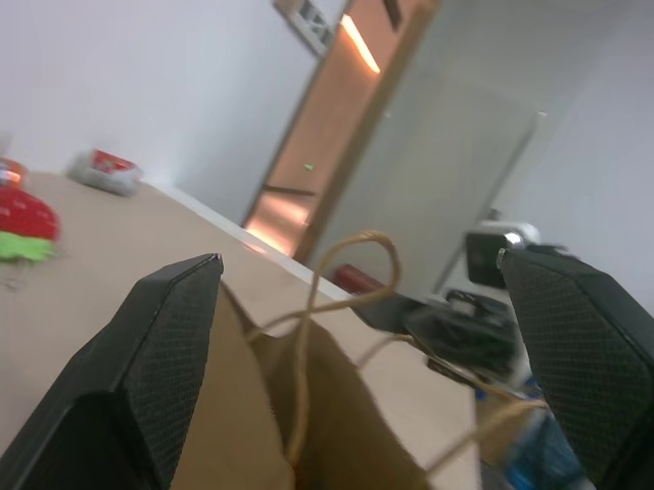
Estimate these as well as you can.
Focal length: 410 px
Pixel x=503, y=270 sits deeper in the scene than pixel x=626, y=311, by 37 millimeters.
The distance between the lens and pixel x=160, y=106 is 827 millimeters.
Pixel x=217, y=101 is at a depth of 956 millimeters.
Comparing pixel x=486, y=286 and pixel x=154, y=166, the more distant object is pixel x=154, y=166.
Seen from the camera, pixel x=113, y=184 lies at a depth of 736 millimeters.
